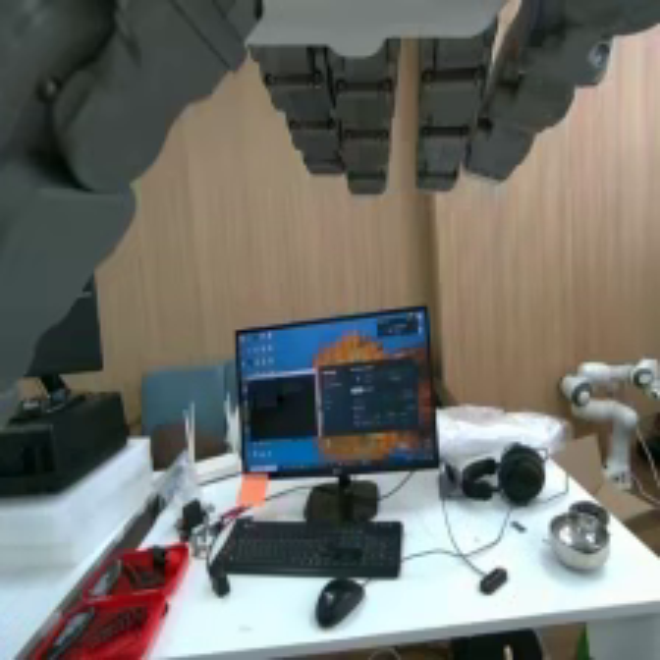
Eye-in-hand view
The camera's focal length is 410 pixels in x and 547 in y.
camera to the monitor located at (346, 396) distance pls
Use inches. 43.3 inches.
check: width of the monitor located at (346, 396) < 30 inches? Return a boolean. True
